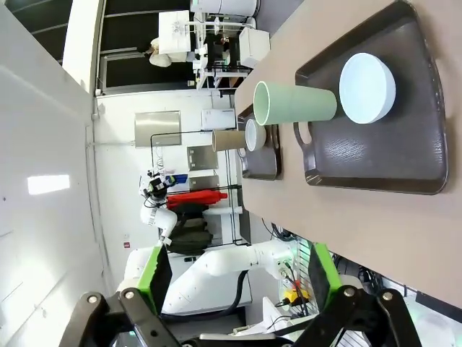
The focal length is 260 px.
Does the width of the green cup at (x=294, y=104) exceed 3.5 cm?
yes

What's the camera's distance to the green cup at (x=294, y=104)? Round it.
~0.47 m

